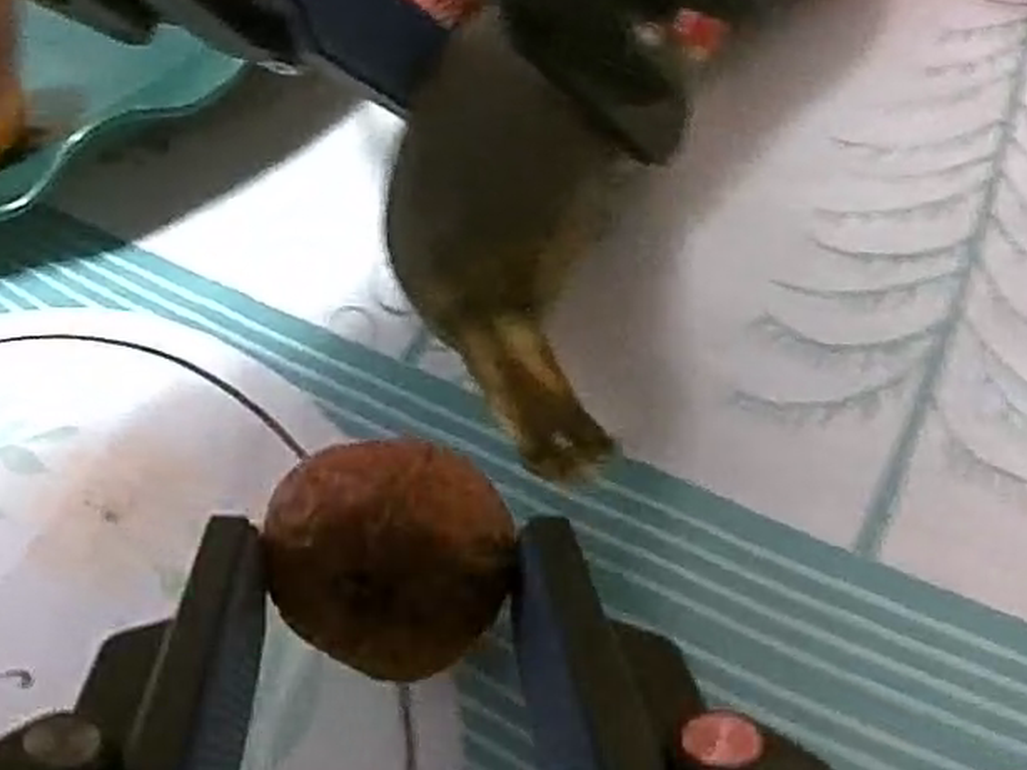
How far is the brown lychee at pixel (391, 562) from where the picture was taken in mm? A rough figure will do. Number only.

112

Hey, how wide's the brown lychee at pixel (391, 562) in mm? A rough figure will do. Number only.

30

